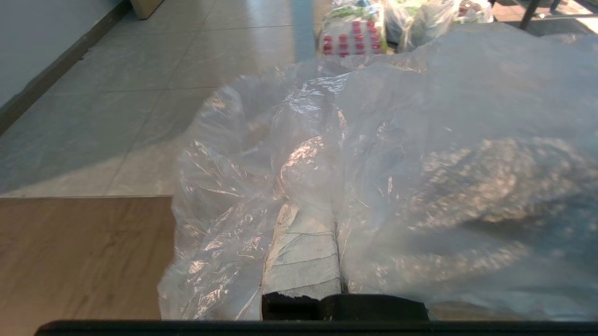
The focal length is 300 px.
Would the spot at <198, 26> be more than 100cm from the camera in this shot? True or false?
True.
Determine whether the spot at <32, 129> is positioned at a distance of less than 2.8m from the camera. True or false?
True.
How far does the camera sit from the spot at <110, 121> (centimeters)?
125.8cm.
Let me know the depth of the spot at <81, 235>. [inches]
35.0in.
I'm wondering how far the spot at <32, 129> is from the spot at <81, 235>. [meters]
0.690m.
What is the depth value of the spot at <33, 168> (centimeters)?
109.2cm.
